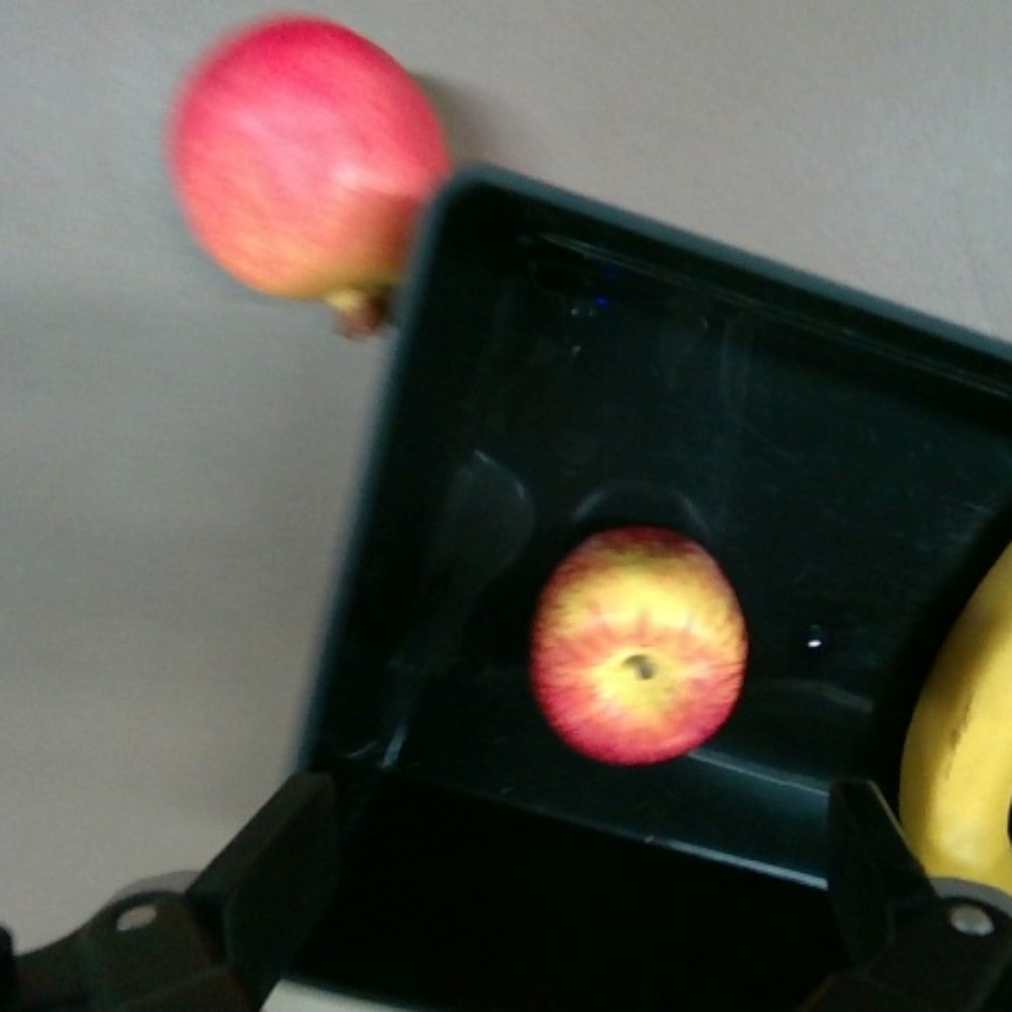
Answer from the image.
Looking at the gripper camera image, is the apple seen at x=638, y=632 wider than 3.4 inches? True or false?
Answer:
False.
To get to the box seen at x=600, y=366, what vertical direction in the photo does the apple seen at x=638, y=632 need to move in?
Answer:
Up.
